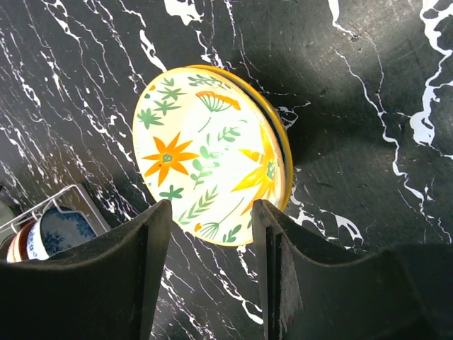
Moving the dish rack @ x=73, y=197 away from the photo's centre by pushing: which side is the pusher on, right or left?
right

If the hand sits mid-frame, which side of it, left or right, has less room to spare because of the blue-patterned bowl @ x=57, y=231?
left

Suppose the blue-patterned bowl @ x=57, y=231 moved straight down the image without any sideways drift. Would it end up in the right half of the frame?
no

